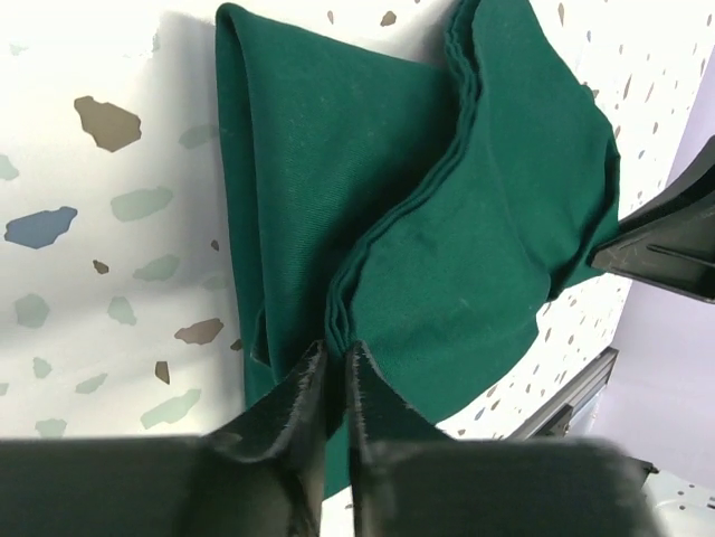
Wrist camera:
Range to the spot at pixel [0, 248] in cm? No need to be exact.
13 cm.

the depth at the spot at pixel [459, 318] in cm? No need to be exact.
25 cm.

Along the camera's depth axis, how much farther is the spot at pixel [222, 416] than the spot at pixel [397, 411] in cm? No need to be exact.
12 cm.

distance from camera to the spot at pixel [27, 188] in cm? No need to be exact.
13 cm.

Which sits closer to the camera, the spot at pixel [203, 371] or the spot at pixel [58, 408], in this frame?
The spot at pixel [58, 408].

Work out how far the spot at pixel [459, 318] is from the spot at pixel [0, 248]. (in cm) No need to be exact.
20 cm.

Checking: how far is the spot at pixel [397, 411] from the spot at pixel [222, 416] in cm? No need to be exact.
15 cm.

